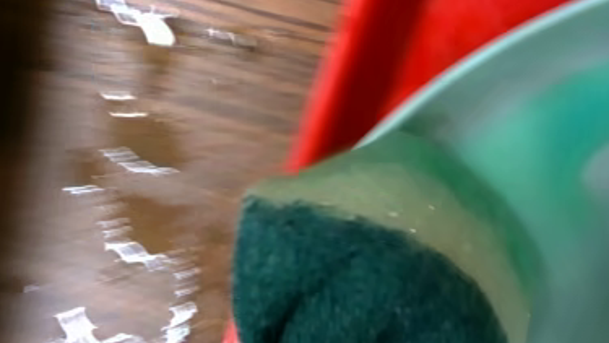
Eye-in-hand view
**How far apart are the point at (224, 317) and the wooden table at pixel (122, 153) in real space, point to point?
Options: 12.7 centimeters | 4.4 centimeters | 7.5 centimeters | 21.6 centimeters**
4.4 centimeters

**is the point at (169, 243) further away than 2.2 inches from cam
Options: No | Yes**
Yes

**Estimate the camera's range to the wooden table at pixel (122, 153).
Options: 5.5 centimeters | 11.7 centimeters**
11.7 centimeters

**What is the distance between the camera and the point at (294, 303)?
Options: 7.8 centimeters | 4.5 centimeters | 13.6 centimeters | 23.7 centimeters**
7.8 centimeters

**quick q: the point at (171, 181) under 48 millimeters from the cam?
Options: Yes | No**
No

